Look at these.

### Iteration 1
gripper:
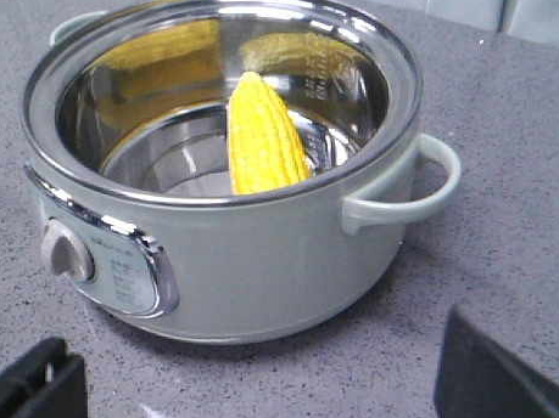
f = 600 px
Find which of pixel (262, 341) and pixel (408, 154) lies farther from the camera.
pixel (262, 341)

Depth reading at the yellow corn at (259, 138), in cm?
38.2

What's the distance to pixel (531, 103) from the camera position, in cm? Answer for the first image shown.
57.3

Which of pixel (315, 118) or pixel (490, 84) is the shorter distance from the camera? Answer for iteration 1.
pixel (315, 118)


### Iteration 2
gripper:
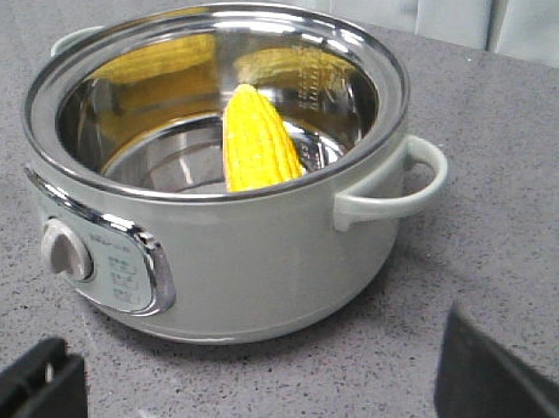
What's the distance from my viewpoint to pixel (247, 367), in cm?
37.3

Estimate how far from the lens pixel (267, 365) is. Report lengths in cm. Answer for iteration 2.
37.4


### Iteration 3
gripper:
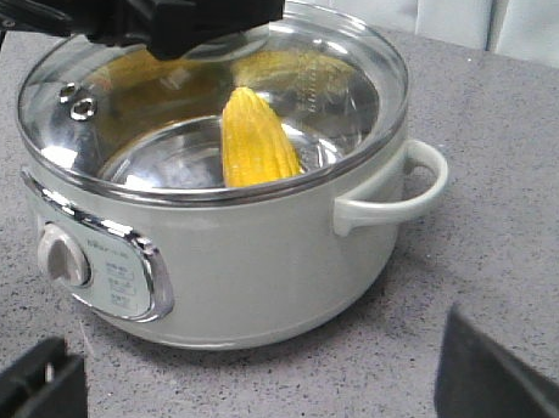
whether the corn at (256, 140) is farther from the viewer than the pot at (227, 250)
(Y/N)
Y

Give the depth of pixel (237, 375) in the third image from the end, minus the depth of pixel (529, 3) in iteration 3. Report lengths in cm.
-27.3

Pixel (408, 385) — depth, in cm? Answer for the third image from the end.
36.0

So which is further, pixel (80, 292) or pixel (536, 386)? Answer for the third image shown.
pixel (80, 292)

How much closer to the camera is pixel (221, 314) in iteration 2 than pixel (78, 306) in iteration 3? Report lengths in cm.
7.8

